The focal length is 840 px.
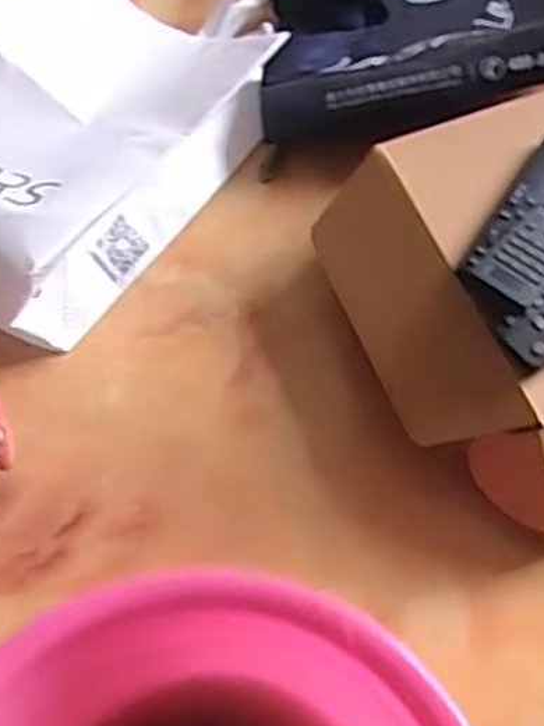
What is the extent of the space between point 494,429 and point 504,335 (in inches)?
2.43

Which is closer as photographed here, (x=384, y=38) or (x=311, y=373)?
(x=311, y=373)

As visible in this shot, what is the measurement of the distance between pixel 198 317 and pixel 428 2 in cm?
40.5

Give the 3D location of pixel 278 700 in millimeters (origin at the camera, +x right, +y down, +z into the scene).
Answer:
(4, 203, 501)

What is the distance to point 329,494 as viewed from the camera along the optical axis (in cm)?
60.0

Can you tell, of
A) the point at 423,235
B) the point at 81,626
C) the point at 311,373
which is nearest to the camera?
the point at 81,626

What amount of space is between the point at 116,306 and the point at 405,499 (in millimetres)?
276

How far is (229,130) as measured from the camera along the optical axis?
73.4cm

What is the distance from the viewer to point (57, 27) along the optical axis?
808mm

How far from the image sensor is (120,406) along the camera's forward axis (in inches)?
25.72

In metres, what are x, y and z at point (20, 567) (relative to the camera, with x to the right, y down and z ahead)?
(-0.174, 0.143, 0.592)

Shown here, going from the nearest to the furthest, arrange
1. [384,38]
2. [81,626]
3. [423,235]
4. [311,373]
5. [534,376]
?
1. [81,626]
2. [534,376]
3. [423,235]
4. [311,373]
5. [384,38]

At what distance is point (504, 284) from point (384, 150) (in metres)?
0.157

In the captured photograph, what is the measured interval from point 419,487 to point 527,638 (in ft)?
0.412

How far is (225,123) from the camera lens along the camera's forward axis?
28.60 inches

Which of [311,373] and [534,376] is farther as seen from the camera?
[311,373]

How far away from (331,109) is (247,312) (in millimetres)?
183

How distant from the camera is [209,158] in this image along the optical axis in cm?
72.5

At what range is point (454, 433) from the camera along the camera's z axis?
552 mm

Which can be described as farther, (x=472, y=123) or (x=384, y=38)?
(x=384, y=38)

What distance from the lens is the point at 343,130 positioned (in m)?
0.710

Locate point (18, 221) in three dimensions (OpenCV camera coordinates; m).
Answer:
(-0.180, -0.100, 0.618)

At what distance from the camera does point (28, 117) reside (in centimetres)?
74.2
